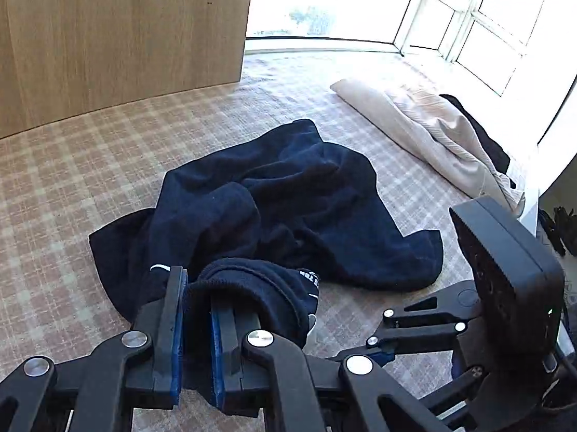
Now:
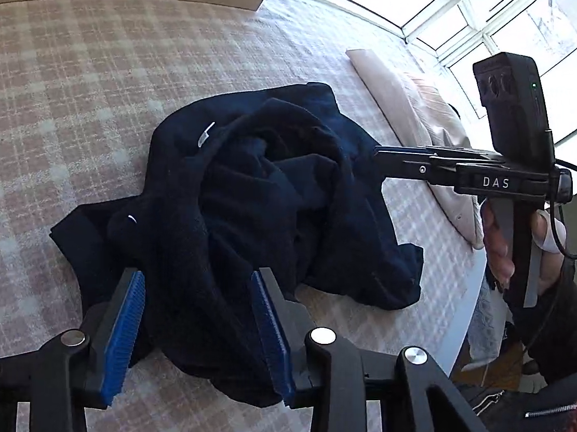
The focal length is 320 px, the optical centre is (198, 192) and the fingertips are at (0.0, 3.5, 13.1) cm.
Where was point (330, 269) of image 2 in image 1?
[337, 267]
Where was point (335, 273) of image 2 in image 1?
[342, 270]
